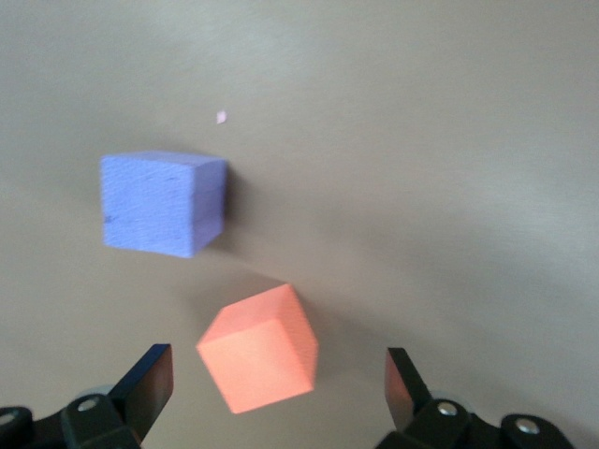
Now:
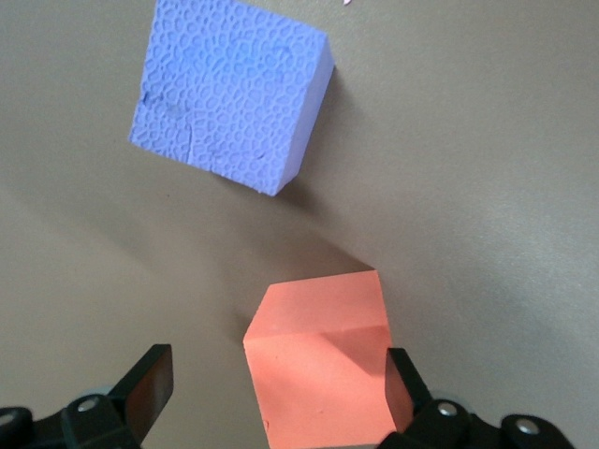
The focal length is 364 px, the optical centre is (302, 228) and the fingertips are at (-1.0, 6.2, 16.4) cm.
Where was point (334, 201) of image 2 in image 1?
[252, 243]
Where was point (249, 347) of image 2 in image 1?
[205, 349]
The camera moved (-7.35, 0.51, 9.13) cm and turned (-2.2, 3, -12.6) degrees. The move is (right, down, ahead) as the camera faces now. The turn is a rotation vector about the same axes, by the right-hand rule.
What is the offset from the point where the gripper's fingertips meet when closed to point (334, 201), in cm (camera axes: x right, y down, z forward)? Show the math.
Match in image 1: (252, 243)
Lens distortion: small
Without the rotation = (252, 243) rotated by (2.2, -3, 12.6) degrees = (232, 216)
Shift in x = 232 - 334 = -102 px
Pixels from centre = 232 - 302 = -70 px
Depth = (focal length · move right - pixels from centre · move ahead) / shift = (364 · (-7.35) - (-70) · 9.13) / (-102) = (-2675.4 - (-639.1)) / (-102) = -2036.3 / (-102) = 20.0 cm
Right of the camera = (x - centre x) · depth / focal length = (334 - 302) · 20.0 / 364 = 1.8 cm
Down from the camera = (y - centre y) · depth / focal length = (201 - 228) · 20.0 / 364 = -1.5 cm
From the fingertips = (right, down, depth) - fingertips = (1.8, -1.5, 20.0) - (-1.0, 6.2, 16.4) = (2.8, -7.7, 3.6) cm
Between the fingers? no
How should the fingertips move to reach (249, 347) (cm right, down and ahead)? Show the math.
Match in image 1: (205, 349)
Lens distortion: small
Without the rotation = (205, 349) rotated by (2.2, -3, 12.6) degrees = (163, 310)
Shift in x = 163 - 249 = -86 px
Pixels from centre = 163 - 302 = -139 px
Depth = (focal length · move right - pixels from centre · move ahead) / shift = (364 · (-7.35) - (-139) · 9.13) / (-86) = (-2675.4 - (-1269.07)) / (-86) = -1406.33 / (-86) = 16.4 cm
Right of the camera = (x - centre x) · depth / focal length = (249 - 302) · 16.4 / 364 = -2.4 cm
Down from the camera = (y - centre y) · depth / focal length = (347 - 228) · 16.4 / 364 = 5.4 cm
From the fingertips = (right, down, depth) - fingertips = (-2.4, 5.4, 16.4) - (-1.0, 6.2, 16.4) = (-1.4, -0.8, 0.0) cm
Between the fingers? yes
